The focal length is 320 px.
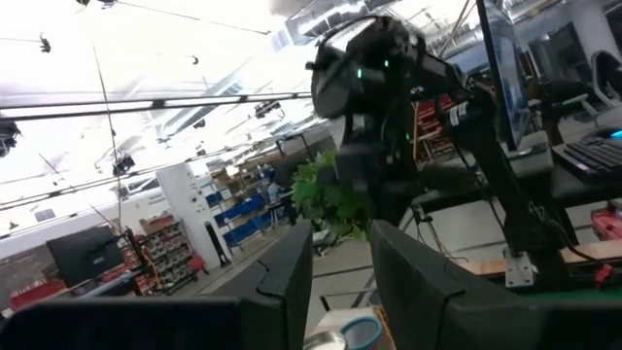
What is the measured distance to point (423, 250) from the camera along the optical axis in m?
0.080

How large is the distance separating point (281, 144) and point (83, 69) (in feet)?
9.529

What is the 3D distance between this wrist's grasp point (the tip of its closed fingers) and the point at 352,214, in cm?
43.7

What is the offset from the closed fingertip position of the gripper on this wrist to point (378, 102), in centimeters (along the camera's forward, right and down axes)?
(24.5, 6.3, -10.4)

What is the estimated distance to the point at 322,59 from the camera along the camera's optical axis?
34.3cm

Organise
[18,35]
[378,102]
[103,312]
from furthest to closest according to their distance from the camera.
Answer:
[18,35]
[378,102]
[103,312]

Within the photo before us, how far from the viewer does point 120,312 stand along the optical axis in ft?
0.116

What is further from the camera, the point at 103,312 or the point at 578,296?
the point at 578,296

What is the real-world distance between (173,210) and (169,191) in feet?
1.082

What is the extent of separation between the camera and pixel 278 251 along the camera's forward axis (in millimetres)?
79

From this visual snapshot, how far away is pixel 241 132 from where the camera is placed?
5.388 meters

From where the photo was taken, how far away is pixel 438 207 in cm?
112.0

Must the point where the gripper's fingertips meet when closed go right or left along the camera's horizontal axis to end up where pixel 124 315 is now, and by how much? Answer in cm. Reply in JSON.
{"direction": "left", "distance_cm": 3.1}

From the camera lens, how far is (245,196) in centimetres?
539.0

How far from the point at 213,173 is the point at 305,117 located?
6.058 ft

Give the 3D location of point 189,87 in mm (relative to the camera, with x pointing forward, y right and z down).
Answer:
(4132, -1643, -1197)

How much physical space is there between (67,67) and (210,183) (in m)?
2.677

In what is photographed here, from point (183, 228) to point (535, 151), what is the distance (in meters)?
5.180

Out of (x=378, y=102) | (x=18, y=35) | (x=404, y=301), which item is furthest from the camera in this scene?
(x=18, y=35)

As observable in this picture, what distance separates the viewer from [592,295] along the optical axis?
21.71 inches

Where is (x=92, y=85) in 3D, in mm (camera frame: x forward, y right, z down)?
(3394, -2406, -1011)

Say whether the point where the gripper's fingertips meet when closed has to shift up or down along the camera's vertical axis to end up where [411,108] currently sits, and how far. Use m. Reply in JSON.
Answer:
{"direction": "up", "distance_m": 0.101}

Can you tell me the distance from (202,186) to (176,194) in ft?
1.462

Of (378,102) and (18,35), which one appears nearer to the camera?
(378,102)

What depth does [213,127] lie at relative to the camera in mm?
5314

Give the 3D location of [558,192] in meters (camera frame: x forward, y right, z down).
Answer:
(0.886, 0.696, 0.043)

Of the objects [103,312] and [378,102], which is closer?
[103,312]
